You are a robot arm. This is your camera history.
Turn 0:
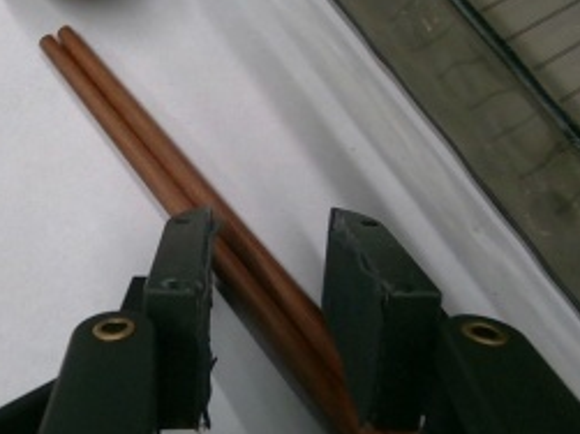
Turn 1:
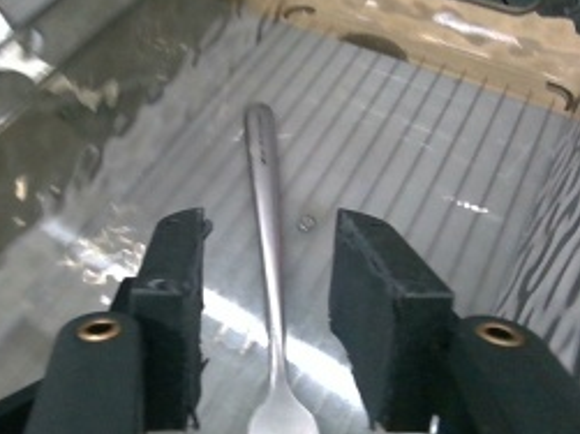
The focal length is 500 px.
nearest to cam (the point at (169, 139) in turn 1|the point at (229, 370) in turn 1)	the point at (229, 370) in turn 1
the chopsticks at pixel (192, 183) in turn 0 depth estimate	4.5 inches
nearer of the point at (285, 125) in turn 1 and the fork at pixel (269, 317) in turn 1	the fork at pixel (269, 317) in turn 1
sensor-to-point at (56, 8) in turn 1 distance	6.3 inches
